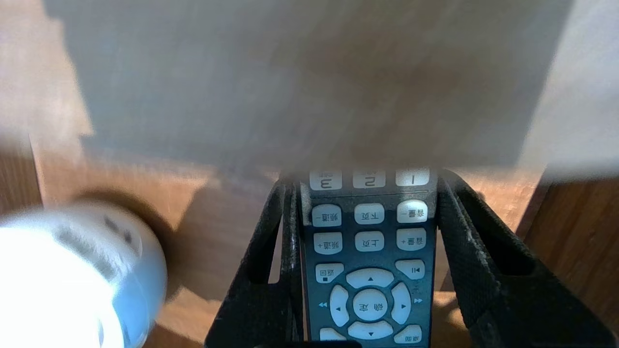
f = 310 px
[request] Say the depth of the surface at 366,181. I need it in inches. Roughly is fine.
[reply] 4 in.
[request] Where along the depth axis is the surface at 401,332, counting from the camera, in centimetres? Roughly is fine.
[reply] 11 cm.
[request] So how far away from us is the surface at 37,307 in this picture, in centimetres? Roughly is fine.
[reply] 13 cm.
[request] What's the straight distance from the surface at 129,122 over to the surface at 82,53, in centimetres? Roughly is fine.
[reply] 4 cm.
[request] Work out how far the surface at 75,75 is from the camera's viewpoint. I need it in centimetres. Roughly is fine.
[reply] 15 cm.
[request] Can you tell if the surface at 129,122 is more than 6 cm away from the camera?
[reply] Yes.
